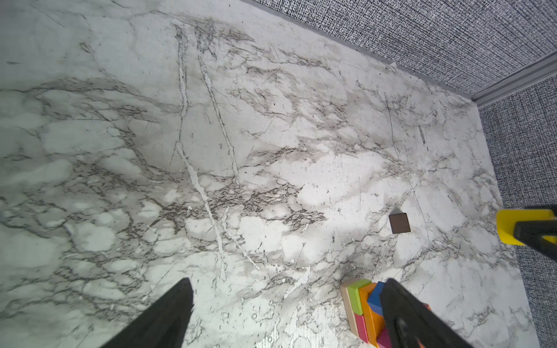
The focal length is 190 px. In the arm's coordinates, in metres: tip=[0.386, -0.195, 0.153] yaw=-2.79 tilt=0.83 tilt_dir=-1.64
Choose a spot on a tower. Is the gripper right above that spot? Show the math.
Tower: at (361, 304)
Going straight down, the gripper lands at: (233, 259)
Error right in the picture ≈ 0.154 m
Error up in the picture ≈ -0.052 m
Picture right, in the arm's axes = (cos(yaw), sin(yaw)) = (cos(-2.79), sin(-2.79)) = (-0.939, -0.344)
Picture up, in the arm's axes = (-sin(yaw), cos(yaw)) = (0.344, -0.939)
Move = error right * picture right + error up * picture up = 0.154 * (-0.939, -0.344) + (-0.052) * (0.344, -0.939) = (-0.162, -0.004) m
New position = tip + move = (0.386, -0.195) + (-0.162, -0.004) = (0.224, -0.199) m
Length of the move = sqrt((-0.162)^2 + (-0.004)^2) = 0.162 m
Lined up (within 0.02 m)? 0.162 >= 0.02, so no
